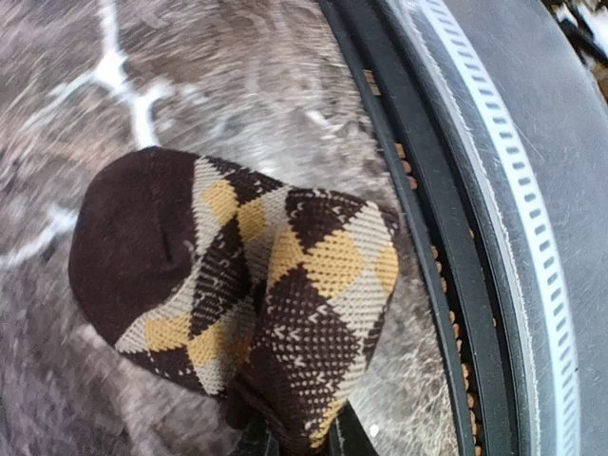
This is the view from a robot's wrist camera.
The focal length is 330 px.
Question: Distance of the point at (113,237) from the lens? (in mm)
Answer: The distance between the lens and the point at (113,237) is 90 mm.

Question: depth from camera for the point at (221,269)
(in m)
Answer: Relative to the camera, the point at (221,269) sits at a depth of 0.093 m.

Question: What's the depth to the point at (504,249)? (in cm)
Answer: In this image, the depth of the point at (504,249) is roughly 15.4 cm.

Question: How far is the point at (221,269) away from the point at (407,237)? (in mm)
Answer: The 3D distance between the point at (221,269) and the point at (407,237) comes to 82 mm.

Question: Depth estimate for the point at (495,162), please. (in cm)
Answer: The camera sees the point at (495,162) at a depth of 16.7 cm.

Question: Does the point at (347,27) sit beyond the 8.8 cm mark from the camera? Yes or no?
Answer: yes

